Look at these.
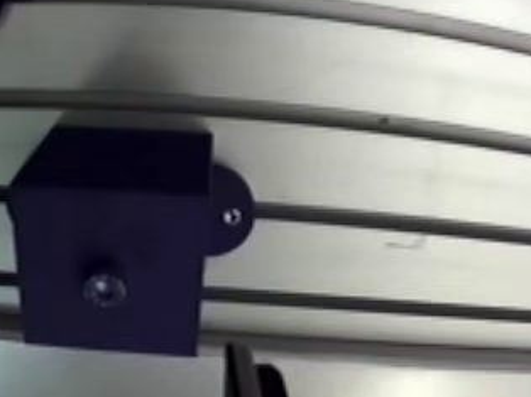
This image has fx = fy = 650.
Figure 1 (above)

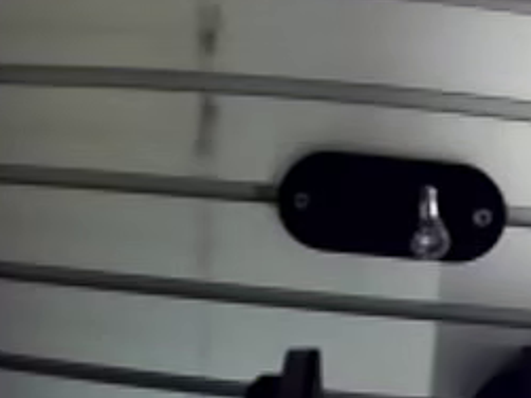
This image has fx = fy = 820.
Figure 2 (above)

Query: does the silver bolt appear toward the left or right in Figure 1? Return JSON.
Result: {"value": "left"}
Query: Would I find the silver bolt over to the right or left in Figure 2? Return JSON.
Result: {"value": "right"}
